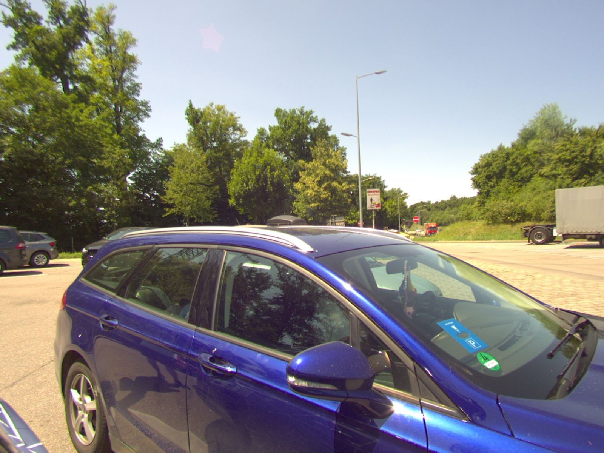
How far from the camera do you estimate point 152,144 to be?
43.5 meters

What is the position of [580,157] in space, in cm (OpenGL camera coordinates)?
(2541, 613, -3431)

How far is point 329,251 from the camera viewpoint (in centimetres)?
258

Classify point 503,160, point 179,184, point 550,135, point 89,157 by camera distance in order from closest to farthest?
point 89,157 < point 179,184 < point 550,135 < point 503,160

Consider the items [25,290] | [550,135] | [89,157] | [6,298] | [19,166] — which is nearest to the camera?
[6,298]

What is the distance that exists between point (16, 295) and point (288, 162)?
67448mm

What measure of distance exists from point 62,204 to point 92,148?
553cm

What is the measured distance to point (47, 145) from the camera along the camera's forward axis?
981 inches

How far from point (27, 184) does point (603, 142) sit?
52.9 m

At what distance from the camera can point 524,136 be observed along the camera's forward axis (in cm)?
4844

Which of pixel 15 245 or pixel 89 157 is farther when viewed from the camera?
pixel 89 157

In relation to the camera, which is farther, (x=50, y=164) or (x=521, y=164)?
(x=521, y=164)

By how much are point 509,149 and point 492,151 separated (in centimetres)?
223

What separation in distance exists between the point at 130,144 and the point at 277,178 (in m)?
14.6

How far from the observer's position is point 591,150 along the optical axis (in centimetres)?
3437

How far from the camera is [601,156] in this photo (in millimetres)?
34458

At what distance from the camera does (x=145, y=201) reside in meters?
40.7

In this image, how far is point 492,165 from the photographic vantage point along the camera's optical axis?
4672cm

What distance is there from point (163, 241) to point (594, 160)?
4289cm

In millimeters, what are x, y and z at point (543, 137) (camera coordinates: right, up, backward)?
(27468, 9850, -42710)

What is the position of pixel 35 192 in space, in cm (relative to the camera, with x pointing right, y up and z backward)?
(-1761, 218, -2490)

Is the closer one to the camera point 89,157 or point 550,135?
point 89,157

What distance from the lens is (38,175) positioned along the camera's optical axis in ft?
85.5
